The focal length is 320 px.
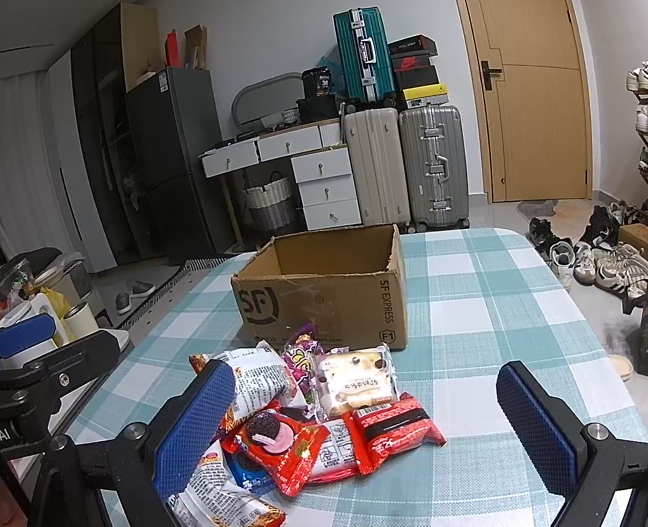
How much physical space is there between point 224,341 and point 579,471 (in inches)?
19.97

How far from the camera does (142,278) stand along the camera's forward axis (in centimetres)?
245.6

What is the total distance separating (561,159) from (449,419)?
265.8cm

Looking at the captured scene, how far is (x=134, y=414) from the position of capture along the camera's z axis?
14.35 inches

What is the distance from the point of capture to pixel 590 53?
144.0cm

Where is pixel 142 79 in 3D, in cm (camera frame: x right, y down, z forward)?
(-154.6, -150.4, 198.4)

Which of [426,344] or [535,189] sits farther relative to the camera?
[535,189]

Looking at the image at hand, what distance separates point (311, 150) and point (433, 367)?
6.224 ft

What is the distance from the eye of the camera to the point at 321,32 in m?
1.977

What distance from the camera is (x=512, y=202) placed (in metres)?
2.207

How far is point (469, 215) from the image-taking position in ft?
6.988

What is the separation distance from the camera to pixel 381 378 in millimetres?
302

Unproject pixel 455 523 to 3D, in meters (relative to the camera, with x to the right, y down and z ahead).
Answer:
(0.092, 0.198, 0.165)

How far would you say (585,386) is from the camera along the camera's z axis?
0.230 meters

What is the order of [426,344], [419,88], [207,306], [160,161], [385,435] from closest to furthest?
[385,435] < [426,344] < [207,306] < [419,88] < [160,161]

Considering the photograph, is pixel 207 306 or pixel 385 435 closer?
pixel 385 435

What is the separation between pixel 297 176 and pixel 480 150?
4.616 feet

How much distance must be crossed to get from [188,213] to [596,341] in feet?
8.377

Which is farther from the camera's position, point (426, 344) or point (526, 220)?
point (526, 220)

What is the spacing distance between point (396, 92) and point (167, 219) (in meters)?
2.011

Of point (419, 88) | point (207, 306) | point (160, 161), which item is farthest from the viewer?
point (160, 161)

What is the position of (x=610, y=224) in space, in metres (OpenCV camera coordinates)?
(1.653, -0.256, 1.281)

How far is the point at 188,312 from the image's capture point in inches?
24.04
